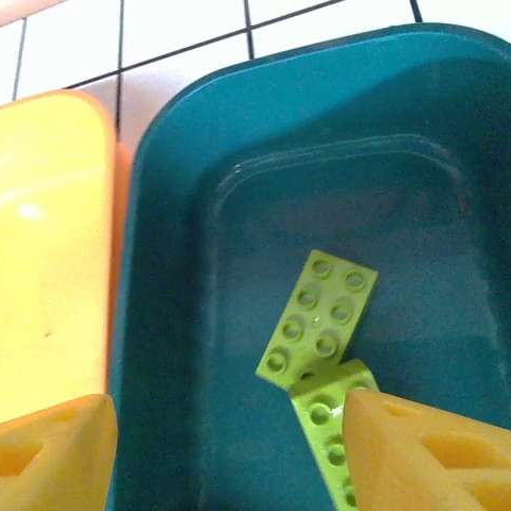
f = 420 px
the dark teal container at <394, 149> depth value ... 0.22m
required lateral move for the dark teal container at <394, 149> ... right
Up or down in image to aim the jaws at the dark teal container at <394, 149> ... up
